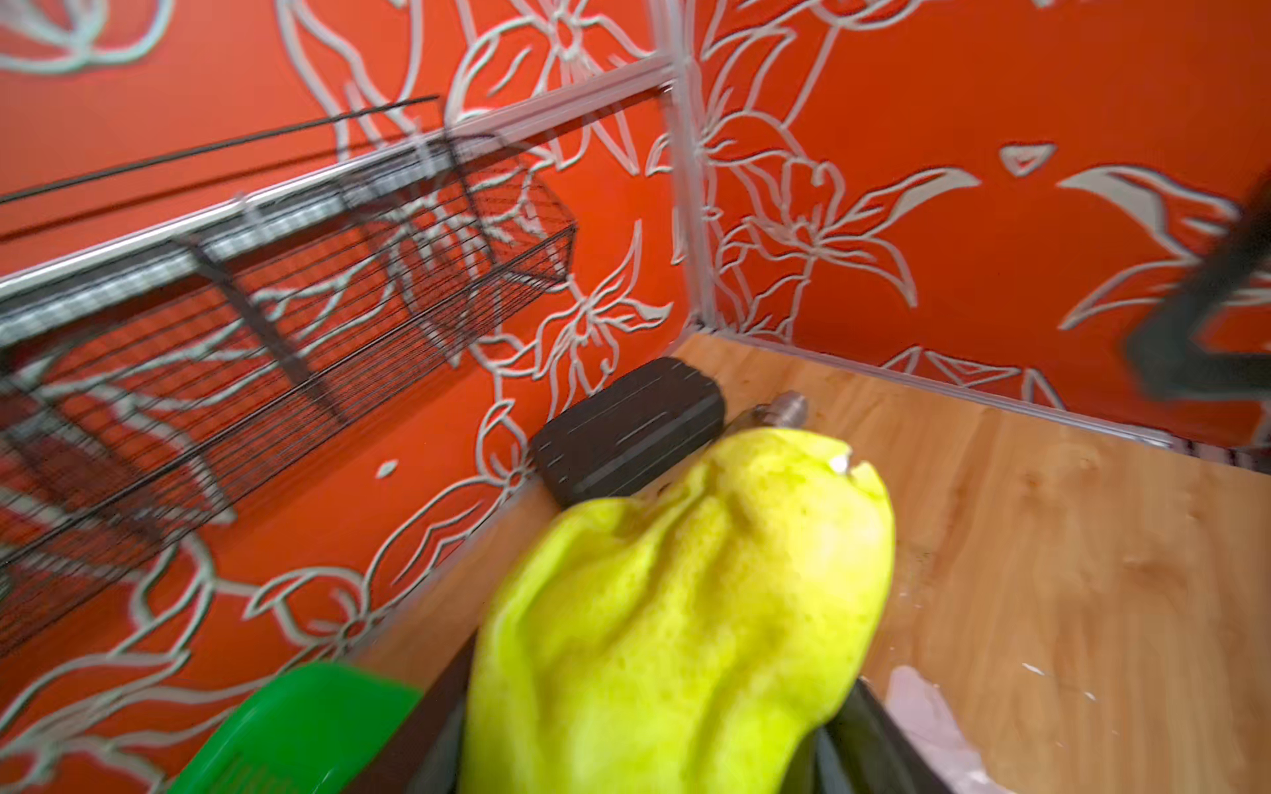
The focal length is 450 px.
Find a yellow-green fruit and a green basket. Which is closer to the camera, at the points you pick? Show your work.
Yellow-green fruit: pixel (682, 624), depth ≈ 6.4 cm
Green basket: pixel (311, 729), depth ≈ 37.9 cm
Depths: 6.4 < 37.9
Answer: yellow-green fruit
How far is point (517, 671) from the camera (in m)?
0.066
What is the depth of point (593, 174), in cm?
60.9
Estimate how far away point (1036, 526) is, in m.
0.432
